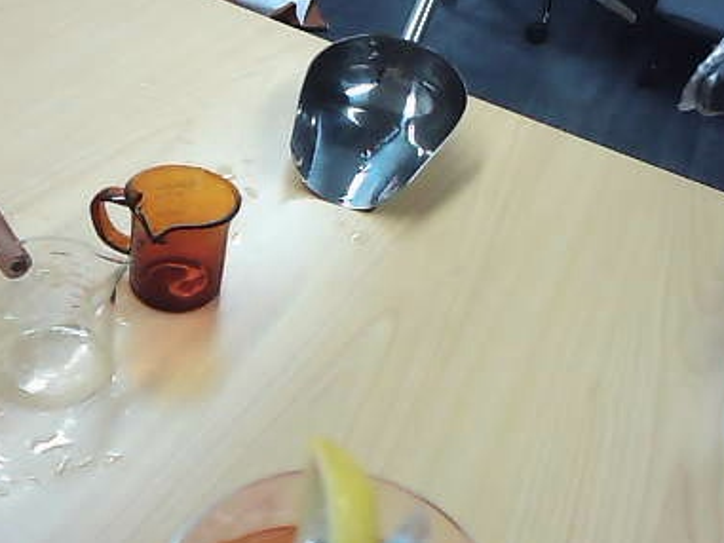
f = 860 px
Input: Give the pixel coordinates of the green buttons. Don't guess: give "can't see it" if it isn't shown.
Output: can't see it
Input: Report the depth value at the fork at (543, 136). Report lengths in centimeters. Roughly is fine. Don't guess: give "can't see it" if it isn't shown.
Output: can't see it
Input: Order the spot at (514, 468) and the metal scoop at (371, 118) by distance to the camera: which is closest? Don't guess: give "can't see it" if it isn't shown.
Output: the spot at (514, 468)
